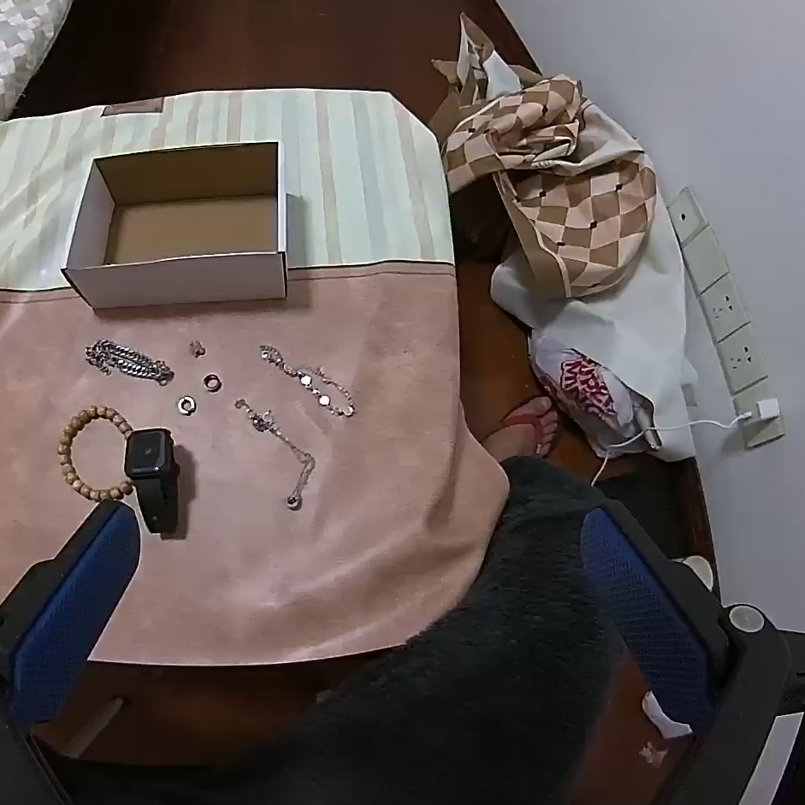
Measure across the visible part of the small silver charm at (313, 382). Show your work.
True span: about 9.1 cm
Opposite edges: (266, 346), (354, 413)
Apparent span = sqrt((354 - 266)^2 + (413 - 346)^2) = 111 px
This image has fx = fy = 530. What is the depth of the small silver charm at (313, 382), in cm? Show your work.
Distance = focal length * true span / apparent span = 530 * 9.1 / 111 = 43.5 cm
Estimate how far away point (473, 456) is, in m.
0.427
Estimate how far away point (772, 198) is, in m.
0.562
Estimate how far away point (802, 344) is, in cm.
54.3
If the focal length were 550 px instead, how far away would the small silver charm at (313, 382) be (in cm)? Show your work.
Distance = focal length * true span / apparent span = 550 * 9.1 / 111 = 45.1 cm
